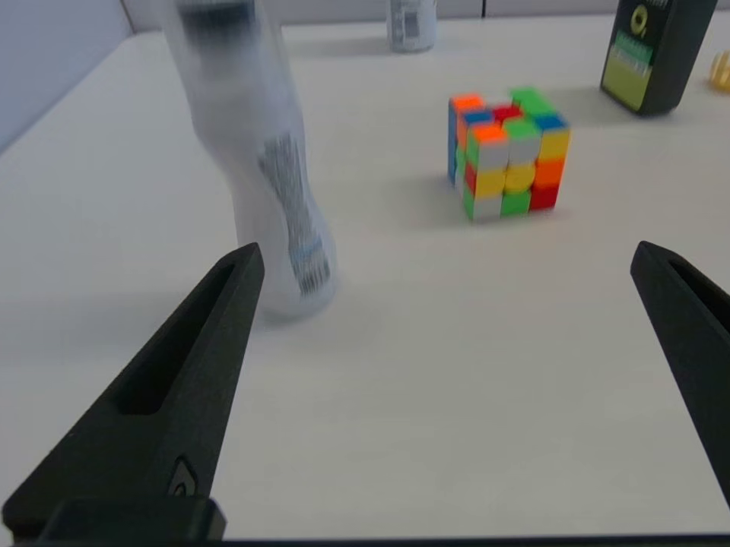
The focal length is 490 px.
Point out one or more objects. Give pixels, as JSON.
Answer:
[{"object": "dark cap", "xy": [217, 20]}]

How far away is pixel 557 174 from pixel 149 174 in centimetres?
29.1

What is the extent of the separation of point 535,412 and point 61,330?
0.809 ft

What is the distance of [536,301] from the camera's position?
0.824ft

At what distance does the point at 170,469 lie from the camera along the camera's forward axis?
0.072m

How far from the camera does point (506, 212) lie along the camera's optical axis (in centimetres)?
29.9

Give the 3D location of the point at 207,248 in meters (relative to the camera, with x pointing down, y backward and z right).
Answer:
(-0.015, -0.312, -0.095)

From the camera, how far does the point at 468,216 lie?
12.06 inches

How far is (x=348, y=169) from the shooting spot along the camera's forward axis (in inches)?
14.13

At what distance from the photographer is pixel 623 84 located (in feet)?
1.221

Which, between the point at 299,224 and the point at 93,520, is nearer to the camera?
the point at 93,520

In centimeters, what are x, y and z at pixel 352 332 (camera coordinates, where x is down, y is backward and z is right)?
(3.0, -25.1, -0.6)

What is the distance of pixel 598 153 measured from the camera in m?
0.341

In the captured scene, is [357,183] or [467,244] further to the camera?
[357,183]

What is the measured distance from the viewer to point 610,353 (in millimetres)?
222

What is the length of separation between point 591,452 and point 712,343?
0.128 meters

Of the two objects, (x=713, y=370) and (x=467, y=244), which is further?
(x=467, y=244)

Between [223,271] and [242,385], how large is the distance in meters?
0.140
